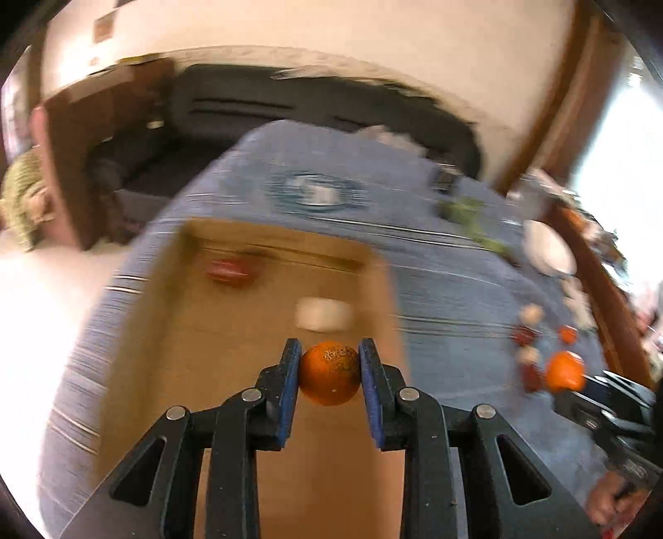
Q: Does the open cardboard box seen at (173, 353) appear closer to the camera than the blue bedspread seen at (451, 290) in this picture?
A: Yes.
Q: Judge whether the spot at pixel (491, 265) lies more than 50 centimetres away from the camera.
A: No.
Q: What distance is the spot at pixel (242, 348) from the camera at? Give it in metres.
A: Roughly 0.189 metres.
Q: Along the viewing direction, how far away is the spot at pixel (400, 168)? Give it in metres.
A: It's about 0.514 metres away.
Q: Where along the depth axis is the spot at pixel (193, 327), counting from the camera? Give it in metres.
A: I'd estimate 0.188 metres.
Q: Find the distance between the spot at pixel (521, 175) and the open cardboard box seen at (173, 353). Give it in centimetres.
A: approx 162.8 centimetres
